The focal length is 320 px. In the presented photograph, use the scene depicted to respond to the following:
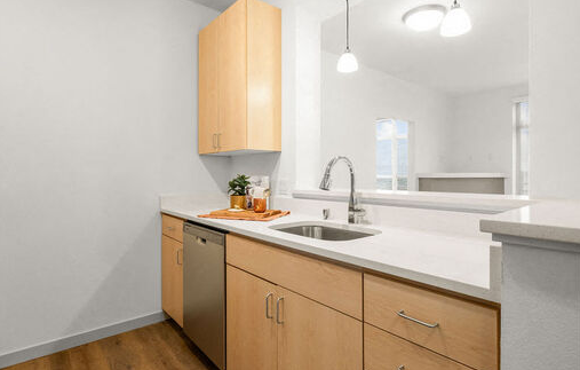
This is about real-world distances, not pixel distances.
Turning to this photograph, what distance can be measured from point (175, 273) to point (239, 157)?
110 cm

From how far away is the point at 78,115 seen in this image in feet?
6.95

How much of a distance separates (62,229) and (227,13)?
1856 millimetres

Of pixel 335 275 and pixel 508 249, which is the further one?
pixel 335 275

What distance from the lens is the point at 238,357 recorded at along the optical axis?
61.1 inches

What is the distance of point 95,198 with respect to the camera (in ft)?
7.19

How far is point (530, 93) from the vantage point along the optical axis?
1.12 m

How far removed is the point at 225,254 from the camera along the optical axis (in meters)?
1.64

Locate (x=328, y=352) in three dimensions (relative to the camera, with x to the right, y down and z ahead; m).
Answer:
(0.13, 0.58, 1.11)

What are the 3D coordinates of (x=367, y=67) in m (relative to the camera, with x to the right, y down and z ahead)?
(1.12, -1.70, 4.56)

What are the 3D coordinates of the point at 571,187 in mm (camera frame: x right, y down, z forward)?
(929, 7, 1055)

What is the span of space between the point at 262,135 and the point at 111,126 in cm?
108

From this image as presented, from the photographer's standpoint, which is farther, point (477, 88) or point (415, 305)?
point (477, 88)

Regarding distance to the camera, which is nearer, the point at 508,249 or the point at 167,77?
the point at 508,249

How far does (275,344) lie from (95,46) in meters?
2.23

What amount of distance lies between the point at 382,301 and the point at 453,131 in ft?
20.9

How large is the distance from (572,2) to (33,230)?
9.30 feet

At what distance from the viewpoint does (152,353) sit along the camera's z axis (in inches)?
79.3

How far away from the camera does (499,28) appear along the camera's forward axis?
3.34 meters

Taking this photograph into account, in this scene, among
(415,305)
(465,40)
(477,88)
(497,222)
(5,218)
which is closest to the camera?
(497,222)

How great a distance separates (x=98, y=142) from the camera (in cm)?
220

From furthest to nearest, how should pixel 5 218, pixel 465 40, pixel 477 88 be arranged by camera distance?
pixel 477 88
pixel 465 40
pixel 5 218

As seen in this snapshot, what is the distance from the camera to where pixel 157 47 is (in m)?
2.44
